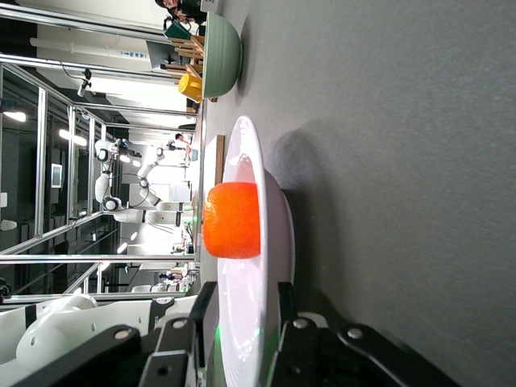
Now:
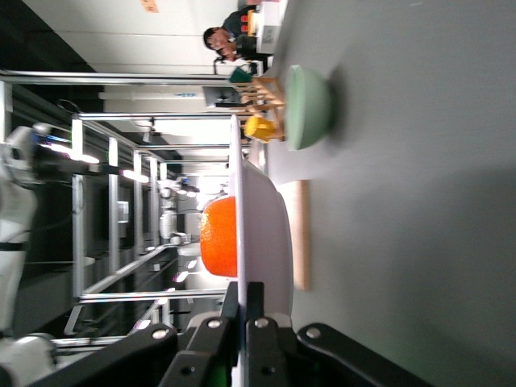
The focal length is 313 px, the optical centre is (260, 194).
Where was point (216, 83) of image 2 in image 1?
[157, 38]
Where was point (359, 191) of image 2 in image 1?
hidden
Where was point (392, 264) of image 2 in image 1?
hidden
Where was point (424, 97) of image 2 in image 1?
[283, 36]
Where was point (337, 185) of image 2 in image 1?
hidden
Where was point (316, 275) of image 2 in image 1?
hidden
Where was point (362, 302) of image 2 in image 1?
hidden
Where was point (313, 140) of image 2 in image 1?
[220, 89]
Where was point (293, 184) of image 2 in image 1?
[214, 140]
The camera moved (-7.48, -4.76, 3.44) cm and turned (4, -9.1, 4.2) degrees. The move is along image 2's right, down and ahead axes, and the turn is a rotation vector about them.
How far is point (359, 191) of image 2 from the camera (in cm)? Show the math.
Same point in image 1: hidden, so can't triangulate
Depth ≈ 38.1 cm
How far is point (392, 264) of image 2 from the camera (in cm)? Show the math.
Same point in image 1: hidden, so can't triangulate
Depth ≈ 29.7 cm
